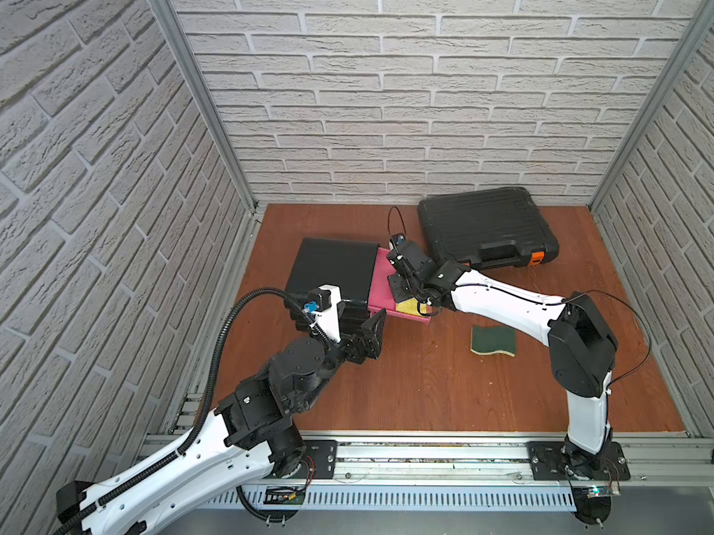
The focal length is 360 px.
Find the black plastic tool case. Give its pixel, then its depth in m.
(495, 227), 1.076 m
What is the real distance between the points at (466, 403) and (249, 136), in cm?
95.2
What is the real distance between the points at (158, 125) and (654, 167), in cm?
124.2
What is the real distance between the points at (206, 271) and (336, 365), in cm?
62.5
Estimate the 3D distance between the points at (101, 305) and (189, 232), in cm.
30.7
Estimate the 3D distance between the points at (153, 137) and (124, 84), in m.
0.119
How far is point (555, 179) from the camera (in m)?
1.206
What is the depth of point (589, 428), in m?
0.601
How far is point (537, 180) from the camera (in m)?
1.207
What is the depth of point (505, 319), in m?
0.563
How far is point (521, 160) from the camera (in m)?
1.144
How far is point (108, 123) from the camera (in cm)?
65.9
